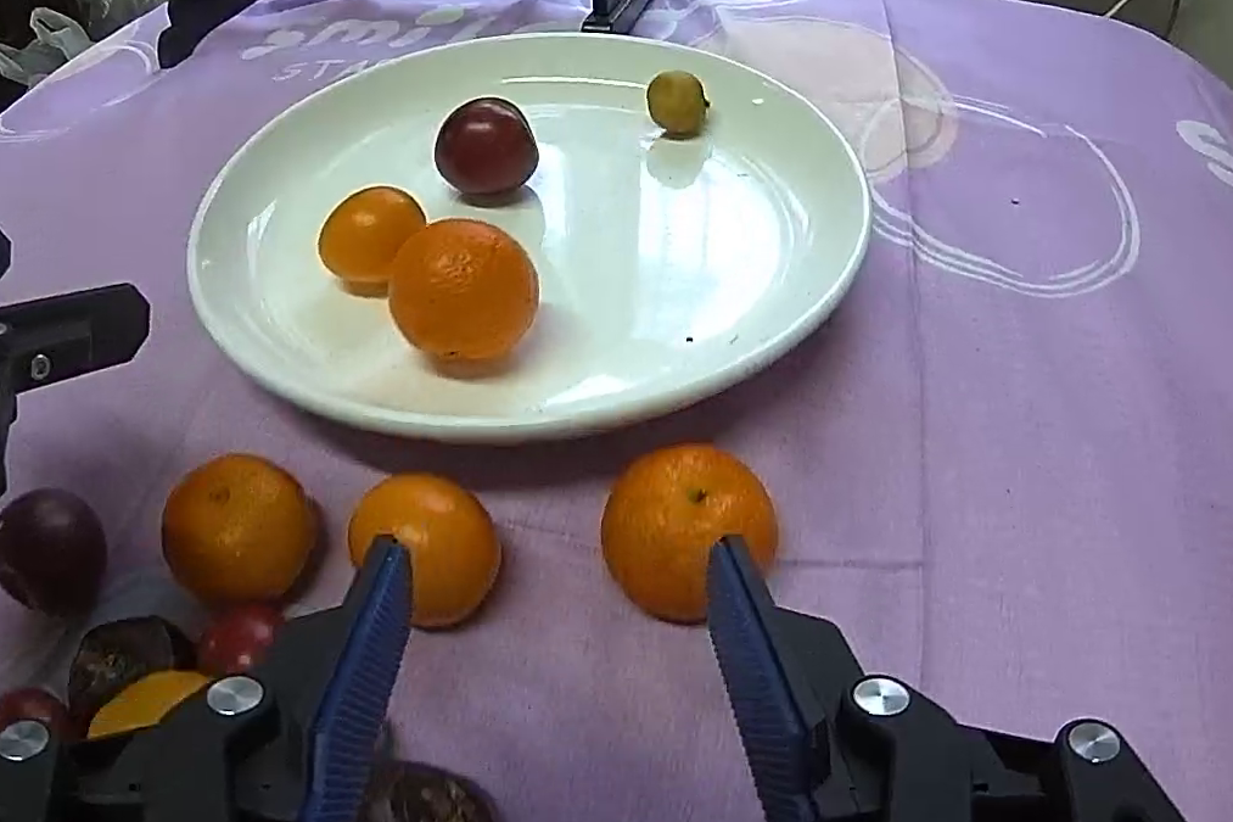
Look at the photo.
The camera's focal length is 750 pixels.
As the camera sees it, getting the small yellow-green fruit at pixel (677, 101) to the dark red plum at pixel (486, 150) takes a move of 8 centimetres left, 3 centimetres down and 3 centimetres back.
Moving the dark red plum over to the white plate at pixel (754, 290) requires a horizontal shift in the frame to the right.
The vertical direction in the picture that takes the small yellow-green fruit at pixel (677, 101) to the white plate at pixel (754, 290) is down.
